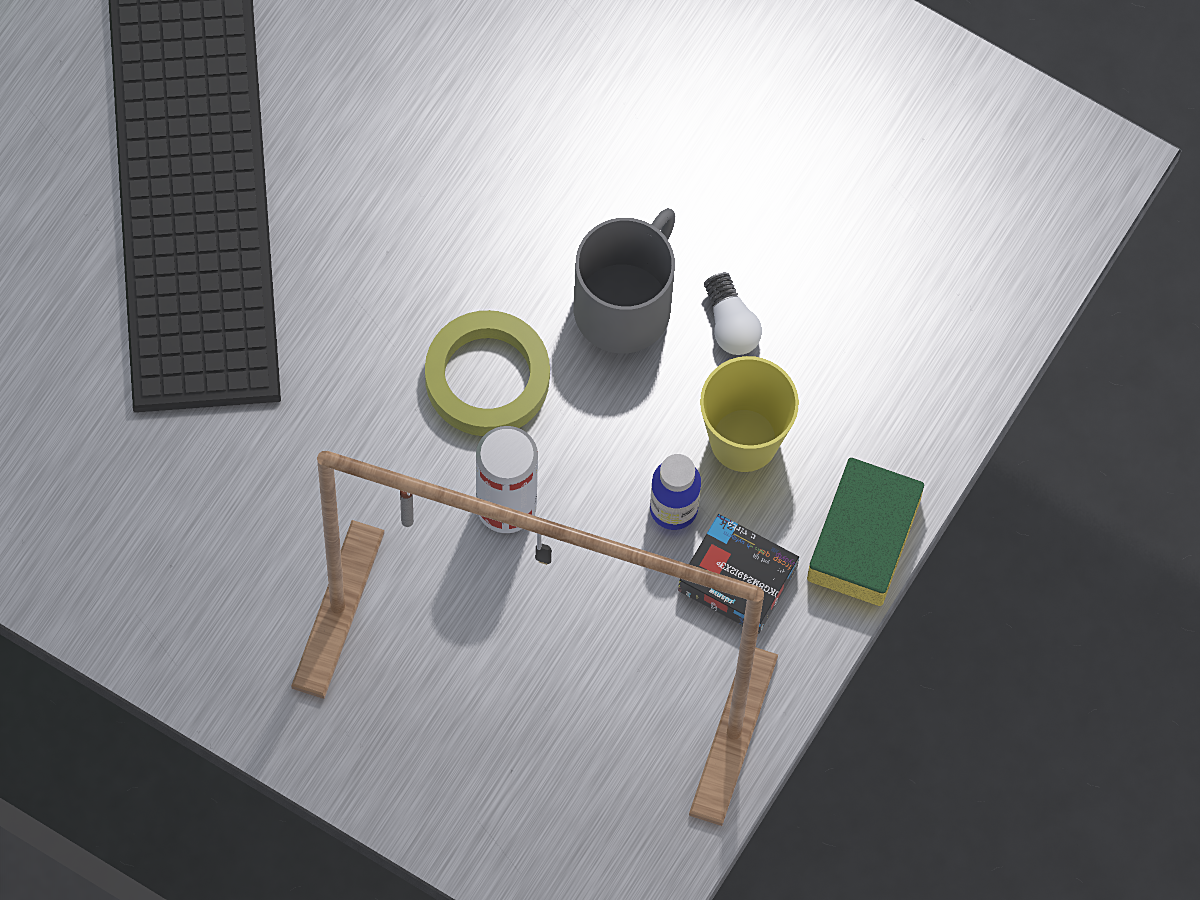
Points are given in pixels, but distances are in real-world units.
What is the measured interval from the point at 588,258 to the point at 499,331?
4.01 inches

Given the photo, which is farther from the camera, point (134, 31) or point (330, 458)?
point (134, 31)

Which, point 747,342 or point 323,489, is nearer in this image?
point 323,489

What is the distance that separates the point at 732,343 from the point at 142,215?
53.8 centimetres

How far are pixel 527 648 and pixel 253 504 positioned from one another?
27.4 centimetres

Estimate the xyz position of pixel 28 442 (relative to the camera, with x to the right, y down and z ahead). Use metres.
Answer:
(-0.502, -0.007, 4.414)

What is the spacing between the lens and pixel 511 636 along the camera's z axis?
436.1 centimetres

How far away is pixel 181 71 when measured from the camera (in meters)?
4.52

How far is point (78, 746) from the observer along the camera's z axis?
201.77 inches

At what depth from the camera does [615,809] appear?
4309mm

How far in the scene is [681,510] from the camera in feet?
14.28

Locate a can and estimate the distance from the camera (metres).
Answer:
[507,473], 4.271 metres

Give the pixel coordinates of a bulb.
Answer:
(732,316)

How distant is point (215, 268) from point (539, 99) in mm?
336

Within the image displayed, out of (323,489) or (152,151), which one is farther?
(152,151)

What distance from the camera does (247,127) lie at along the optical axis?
450.4cm

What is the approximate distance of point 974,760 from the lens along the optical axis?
514.0 centimetres

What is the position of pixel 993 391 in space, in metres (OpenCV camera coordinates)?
(0.348, -0.052, 4.450)

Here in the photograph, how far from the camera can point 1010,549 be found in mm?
5220
